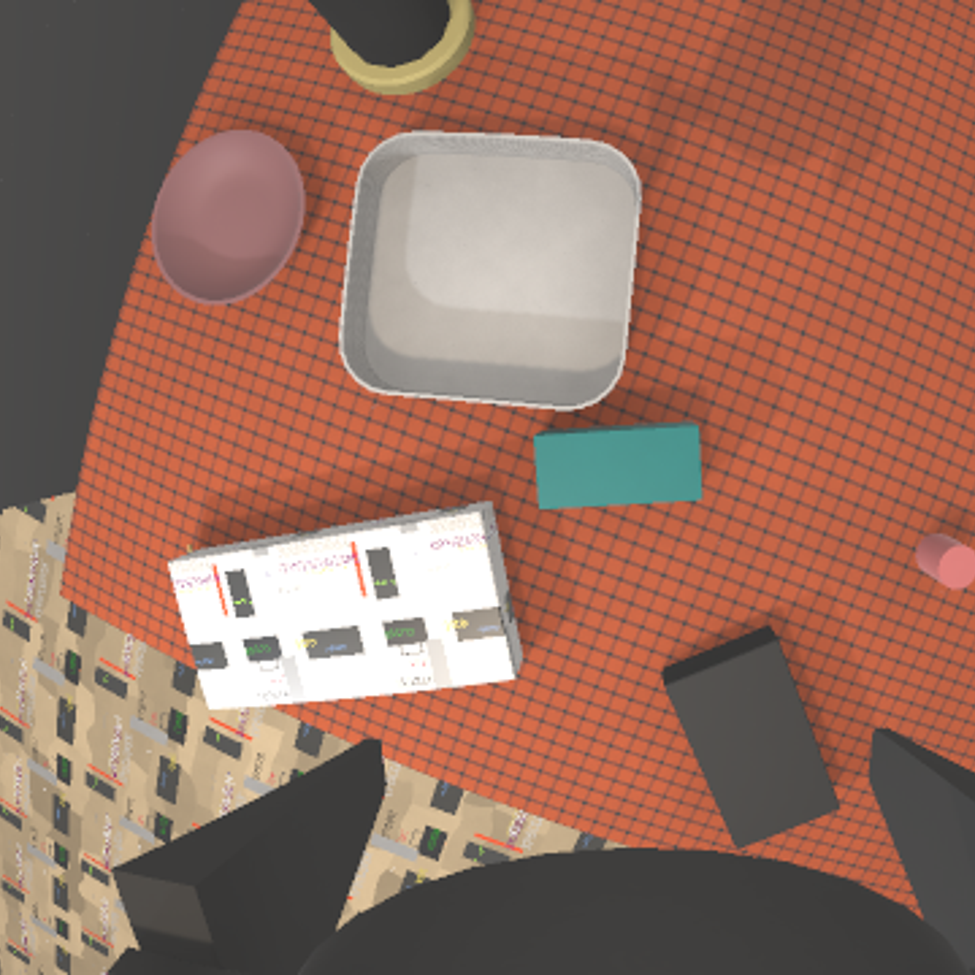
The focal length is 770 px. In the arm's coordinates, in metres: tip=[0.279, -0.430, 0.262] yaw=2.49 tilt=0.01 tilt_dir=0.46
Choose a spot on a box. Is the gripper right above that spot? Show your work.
Box: pixel (751, 738)
Going straight down, the gripper lands at: (624, 494)
Offset right in the image ~ 0.074 m
Offset up in the image ~ -0.145 m
Image right, in the arm's axes = (cos(yaw), sin(yaw)) = (cos(2.49), sin(2.49)) = (-0.795, 0.606)
Image up, in the arm's axes = (-sin(yaw), cos(yaw)) = (-0.606, -0.795)
Move = offset right * image right + offset up * image up = 0.074 * (-0.795, 0.606) + (-0.145) * (-0.606, -0.795) = (0.029, 0.160) m
New position = tip + move = (0.279, -0.430) + (0.029, 0.160) = (0.308, -0.270) m
Distance to move = sqrt(0.029**2 + 0.160**2) = 0.163 m
Lined up (within 0.02 m)? 0.163 >= 0.02, so no
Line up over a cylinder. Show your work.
Cylinder: pixel (946, 561)
Going straight down, the gripper lands at: (624, 494)
Offset right in the image ~ 0.187 m
Offset up in the image ~ -0.037 m
Image right, in the arm's axes = (cos(yaw), sin(yaw)) = (cos(2.49), sin(2.49)) = (-0.795, 0.606)
Image up, in the arm's axes = (-sin(yaw), cos(yaw)) = (-0.606, -0.795)
Move = offset right * image right + offset up * image up = 0.187 * (-0.795, 0.606) + (-0.037) * (-0.606, -0.795) = (-0.126, 0.143) m
New position = tip + move = (0.279, -0.430) + (-0.126, 0.143) = (0.153, -0.287) m
Distance to move = sqrt((-0.126)**2 + 0.143**2) = 0.191 m
Already lined up (within 0.02 m)? 0.191 >= 0.02, so no
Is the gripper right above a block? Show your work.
Block: pixel (618, 464)
Going straight down, the gripper lands at: (624, 494)
Offset right in the image ~ -0.003 m
Offset up in the image ~ 0.023 m
Image right, in the arm's axes = (cos(yaw), sin(yaw)) = (cos(2.49), sin(2.49)) = (-0.795, 0.606)
Image up, in the arm's axes = (-sin(yaw), cos(yaw)) = (-0.606, -0.795)
Move = offset right * image right + offset up * image up = -0.003 * (-0.795, 0.606) + 0.023 * (-0.606, -0.795) = (-0.012, -0.020) m
New position = tip + move = (0.279, -0.430) + (-0.012, -0.020) = (0.267, -0.450) m
Distance to move = sqrt((-0.012)**2 + (-0.020)**2) = 0.023 m
Lined up (within 0.02 m)? 0.023 >= 0.02, so no
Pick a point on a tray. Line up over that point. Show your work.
Tray: pixel (491, 269)
Going straight down, the gripper lands at: (624, 494)
Offset right in the image ~ -0.074 m
Offset up in the image ~ 0.135 m
Image right, in the arm's axes = (cos(yaw), sin(yaw)) = (cos(2.49), sin(2.49)) = (-0.795, 0.606)
Image up, in the arm's axes = (-sin(yaw), cos(yaw)) = (-0.606, -0.795)
Move = offset right * image right + offset up * image up = -0.074 * (-0.795, 0.606) + 0.135 * (-0.606, -0.795) = (-0.023, -0.152) m
New position = tip + move = (0.279, -0.430) + (-0.023, -0.152) = (0.256, -0.582) m
Distance to move = sqrt((-0.023)**2 + (-0.152)**2) = 0.154 m
Already lined up (within 0.02 m)? 0.154 >= 0.02, so no
